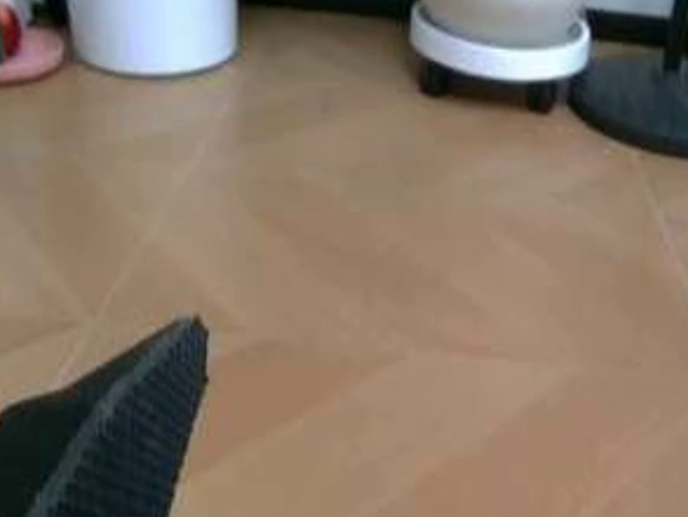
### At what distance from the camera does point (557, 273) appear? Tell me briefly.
Its depth is about 1.09 m.

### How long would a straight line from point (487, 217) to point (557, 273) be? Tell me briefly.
roughly 0.17 m

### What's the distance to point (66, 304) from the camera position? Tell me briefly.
It's 1.03 m away.

